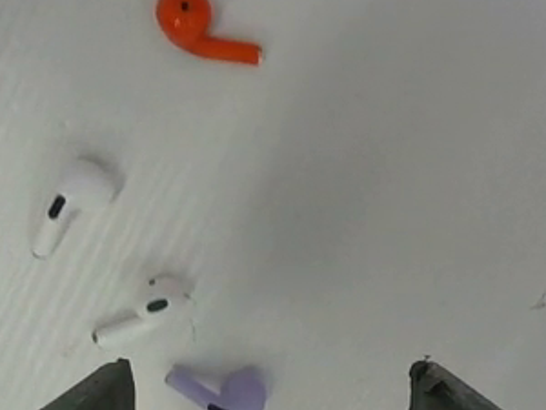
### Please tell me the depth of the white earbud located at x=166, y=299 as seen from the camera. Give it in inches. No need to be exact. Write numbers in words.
eight inches

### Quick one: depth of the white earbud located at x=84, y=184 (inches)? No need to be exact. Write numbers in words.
eight inches

